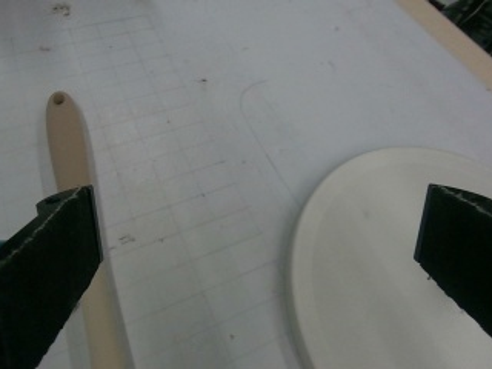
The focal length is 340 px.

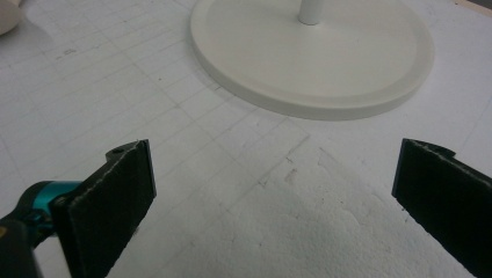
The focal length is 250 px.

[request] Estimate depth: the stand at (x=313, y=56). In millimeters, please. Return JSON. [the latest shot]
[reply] {"value_mm": 191}
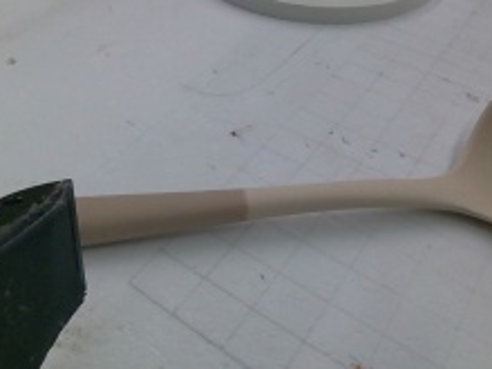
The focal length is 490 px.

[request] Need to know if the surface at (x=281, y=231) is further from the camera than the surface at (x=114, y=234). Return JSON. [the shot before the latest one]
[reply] {"value": true}
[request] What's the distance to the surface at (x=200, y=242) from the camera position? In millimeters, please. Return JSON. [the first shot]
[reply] {"value_mm": 205}
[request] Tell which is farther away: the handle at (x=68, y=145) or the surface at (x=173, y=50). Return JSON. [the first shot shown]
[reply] {"value": "surface at (x=173, y=50)"}
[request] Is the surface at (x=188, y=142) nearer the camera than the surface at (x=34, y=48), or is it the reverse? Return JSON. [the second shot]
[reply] {"value": "surface at (x=188, y=142)"}
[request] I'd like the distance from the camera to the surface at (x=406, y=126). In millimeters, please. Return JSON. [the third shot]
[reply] {"value_mm": 268}
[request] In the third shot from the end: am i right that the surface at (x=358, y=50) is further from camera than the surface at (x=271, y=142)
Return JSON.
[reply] {"value": true}
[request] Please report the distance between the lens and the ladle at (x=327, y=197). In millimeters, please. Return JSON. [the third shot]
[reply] {"value_mm": 217}
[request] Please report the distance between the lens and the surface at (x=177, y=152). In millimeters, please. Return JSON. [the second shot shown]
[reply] {"value_mm": 150}
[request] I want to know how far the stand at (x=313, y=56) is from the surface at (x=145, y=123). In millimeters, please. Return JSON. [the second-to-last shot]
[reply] {"value_mm": 131}
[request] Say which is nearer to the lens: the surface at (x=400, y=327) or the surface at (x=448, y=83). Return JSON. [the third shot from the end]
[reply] {"value": "surface at (x=400, y=327)"}
